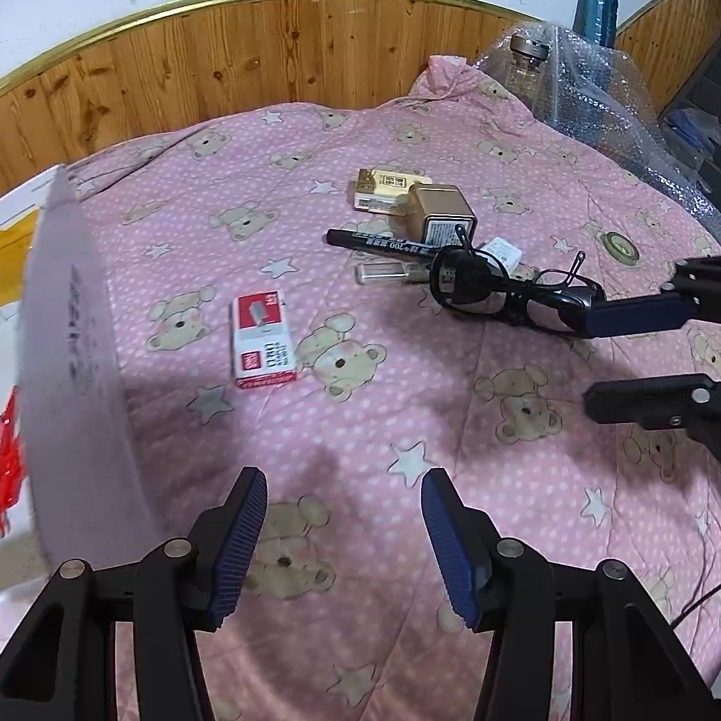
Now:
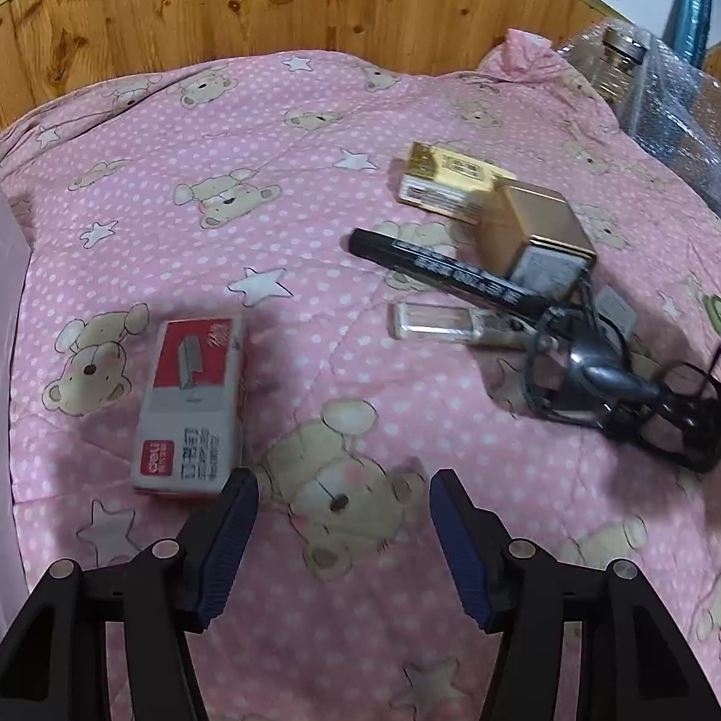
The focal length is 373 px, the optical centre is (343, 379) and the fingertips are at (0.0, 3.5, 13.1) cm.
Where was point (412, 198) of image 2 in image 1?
[363, 206]
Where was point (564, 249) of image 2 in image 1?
[452, 218]
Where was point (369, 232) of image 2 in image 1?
[338, 230]
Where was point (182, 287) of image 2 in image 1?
[232, 274]
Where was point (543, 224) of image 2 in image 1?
[440, 206]
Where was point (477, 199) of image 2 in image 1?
[403, 200]
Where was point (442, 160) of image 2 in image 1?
[379, 179]
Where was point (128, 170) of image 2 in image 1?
[169, 208]
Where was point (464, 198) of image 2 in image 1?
[395, 201]
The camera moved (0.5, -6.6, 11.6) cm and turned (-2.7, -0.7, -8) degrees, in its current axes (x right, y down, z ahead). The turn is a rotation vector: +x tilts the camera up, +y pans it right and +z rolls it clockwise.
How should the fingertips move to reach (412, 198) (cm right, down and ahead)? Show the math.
In image 1: (363, 206)
Lens distortion: too large to triangulate
Depth by eye ≈ 20.0 cm
Right of the camera ≈ 4.1 cm
Down from the camera ≈ -10.8 cm
Offset = (right, down, depth) − fingertips = (4.1, -10.8, 20.0) − (0.0, 3.5, 13.1) = (4.1, -14.3, 6.9) cm
Between the fingers? no
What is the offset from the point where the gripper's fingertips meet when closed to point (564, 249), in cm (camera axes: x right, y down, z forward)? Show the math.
In image 1: (452, 218)
Lens distortion: too large to triangulate
Depth by eye ≈ 14.3 cm
Right of the camera ≈ 10.2 cm
Down from the camera ≈ -6.0 cm
Offset = (right, down, depth) − fingertips = (10.2, -6.0, 14.3) − (0.0, 3.5, 13.1) = (10.2, -9.5, 1.2) cm
Between the fingers? no
